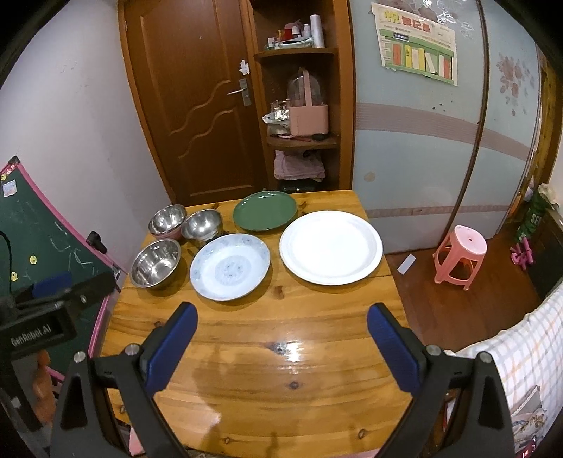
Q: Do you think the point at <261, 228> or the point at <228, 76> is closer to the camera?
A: point at <261, 228>
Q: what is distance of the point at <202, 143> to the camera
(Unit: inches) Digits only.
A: 53.1
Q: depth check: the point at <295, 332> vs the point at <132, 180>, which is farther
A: point at <132, 180>
